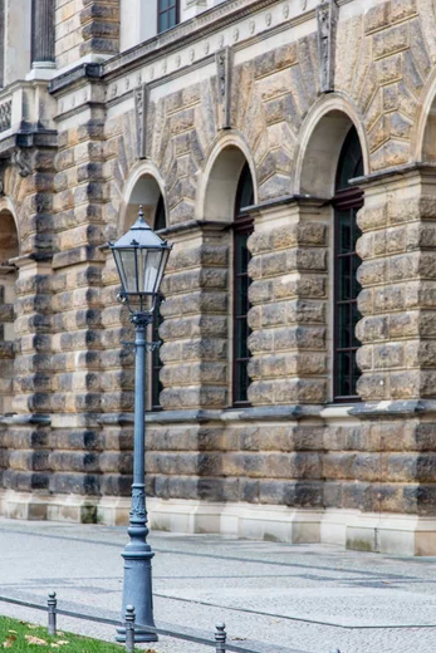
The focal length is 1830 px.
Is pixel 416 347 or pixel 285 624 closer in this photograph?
pixel 285 624

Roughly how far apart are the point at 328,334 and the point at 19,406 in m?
11.2

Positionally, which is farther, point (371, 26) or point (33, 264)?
point (33, 264)

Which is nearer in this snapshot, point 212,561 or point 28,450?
point 212,561

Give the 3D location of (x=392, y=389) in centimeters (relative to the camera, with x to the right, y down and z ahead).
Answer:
(223, 81, 2337)

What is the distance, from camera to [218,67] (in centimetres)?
2839

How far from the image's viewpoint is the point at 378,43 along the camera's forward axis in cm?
2393

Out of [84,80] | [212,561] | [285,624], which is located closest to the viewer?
[285,624]

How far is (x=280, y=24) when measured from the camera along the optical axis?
26423 millimetres

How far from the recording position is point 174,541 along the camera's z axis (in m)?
26.4

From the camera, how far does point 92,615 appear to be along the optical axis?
14.5m

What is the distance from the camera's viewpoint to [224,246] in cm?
2920

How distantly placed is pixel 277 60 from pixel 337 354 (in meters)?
4.40

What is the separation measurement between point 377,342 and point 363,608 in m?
8.03

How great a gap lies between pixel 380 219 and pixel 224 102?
17.6 ft

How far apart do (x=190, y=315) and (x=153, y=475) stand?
2824 millimetres

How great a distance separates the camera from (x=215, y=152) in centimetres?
2872

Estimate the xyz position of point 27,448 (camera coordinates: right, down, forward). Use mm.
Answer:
(-3670, 2354, 35112)

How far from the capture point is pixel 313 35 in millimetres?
25577

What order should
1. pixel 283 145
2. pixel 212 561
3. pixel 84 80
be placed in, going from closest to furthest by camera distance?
pixel 212 561 < pixel 283 145 < pixel 84 80

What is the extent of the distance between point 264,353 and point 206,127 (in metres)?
4.23

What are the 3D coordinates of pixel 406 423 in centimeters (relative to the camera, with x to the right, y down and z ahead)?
(237, 122, 2294)

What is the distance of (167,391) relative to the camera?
98.4ft
